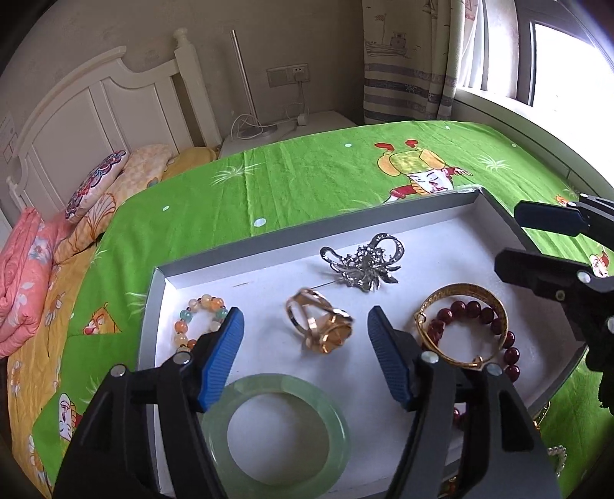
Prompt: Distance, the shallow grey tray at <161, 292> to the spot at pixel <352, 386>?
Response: Approximately 15 centimeters.

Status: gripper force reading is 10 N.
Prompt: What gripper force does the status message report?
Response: The status message reports a gripper force of 10 N.

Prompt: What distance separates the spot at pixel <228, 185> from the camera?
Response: Somewhere near 29 centimeters.

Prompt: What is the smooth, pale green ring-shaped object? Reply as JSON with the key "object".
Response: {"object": "bangle"}

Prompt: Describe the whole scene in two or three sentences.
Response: A shallow tray with a white inside and grey rim sits on a bed with a green cartoon-print cover, holding several pieces of jewellery. Black gripper fingers reach in from the bottom, and another dark gripper-like part is at the right edge. Behind the bed are a white headboard, a wall socket and a curtained window.

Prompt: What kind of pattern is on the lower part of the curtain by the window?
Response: Horizontal stripes

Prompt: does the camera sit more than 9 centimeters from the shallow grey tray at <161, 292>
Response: yes

